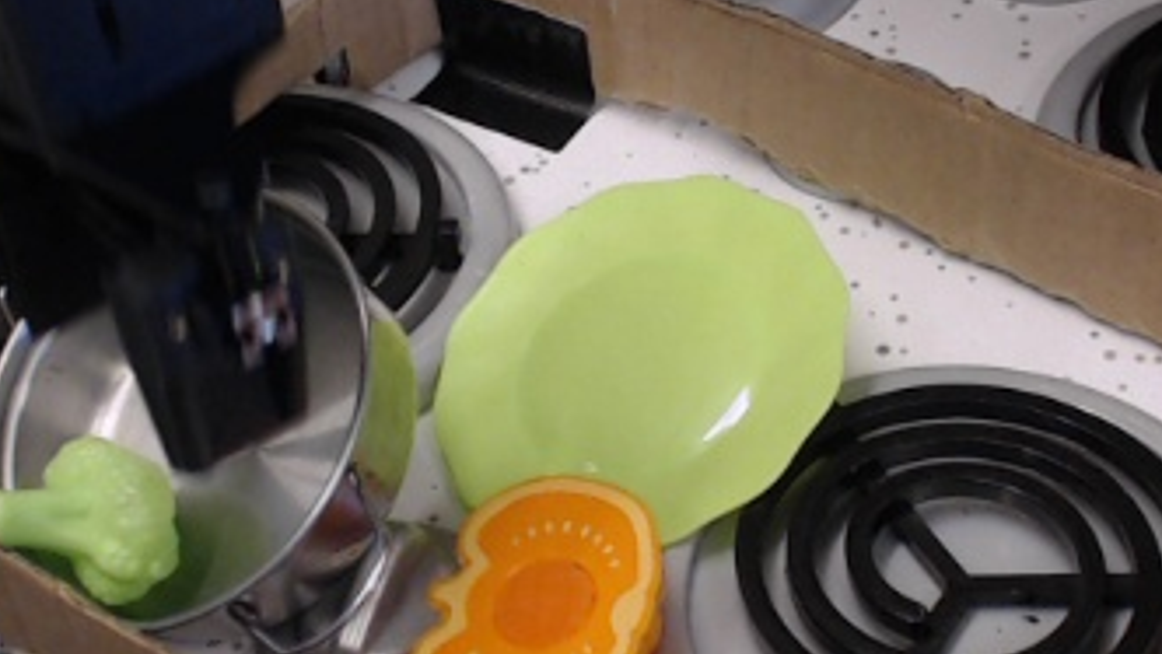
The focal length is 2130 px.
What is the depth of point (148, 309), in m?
0.339
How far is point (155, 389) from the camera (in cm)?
35.6
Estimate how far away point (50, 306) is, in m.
0.408
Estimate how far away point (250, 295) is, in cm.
33.9
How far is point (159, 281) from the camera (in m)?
0.338
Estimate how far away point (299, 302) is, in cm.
36.0
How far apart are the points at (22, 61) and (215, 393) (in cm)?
6.7
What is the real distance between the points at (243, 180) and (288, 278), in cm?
2.8
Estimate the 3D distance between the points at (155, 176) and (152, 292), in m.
0.018
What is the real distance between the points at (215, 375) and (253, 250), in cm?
3.1
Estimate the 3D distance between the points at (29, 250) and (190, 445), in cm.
6.2
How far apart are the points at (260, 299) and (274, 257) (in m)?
0.013
